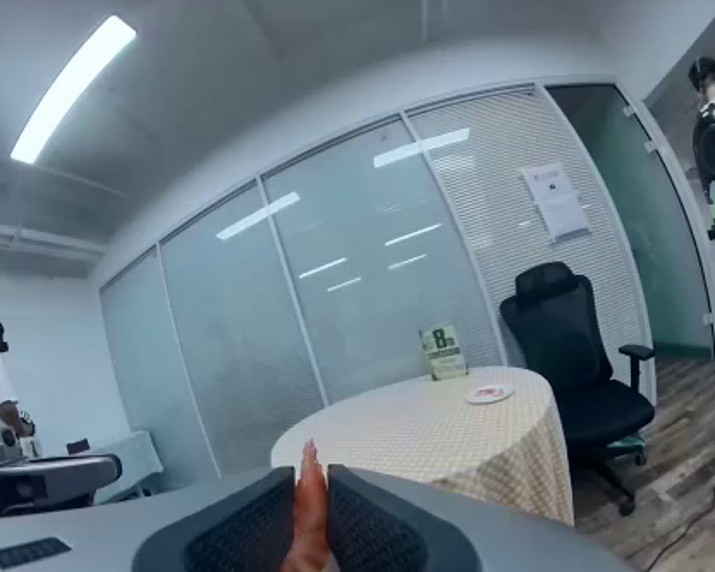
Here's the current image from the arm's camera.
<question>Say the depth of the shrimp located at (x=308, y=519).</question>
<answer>8.0 cm.</answer>
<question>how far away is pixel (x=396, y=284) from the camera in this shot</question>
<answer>154.2 cm.</answer>
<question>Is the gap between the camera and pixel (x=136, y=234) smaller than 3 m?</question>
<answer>Yes.</answer>
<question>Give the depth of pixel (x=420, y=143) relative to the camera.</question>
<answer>164.9 cm.</answer>
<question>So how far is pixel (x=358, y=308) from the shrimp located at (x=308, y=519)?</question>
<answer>147.4 cm.</answer>
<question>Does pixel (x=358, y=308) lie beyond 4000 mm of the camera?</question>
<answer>No.</answer>
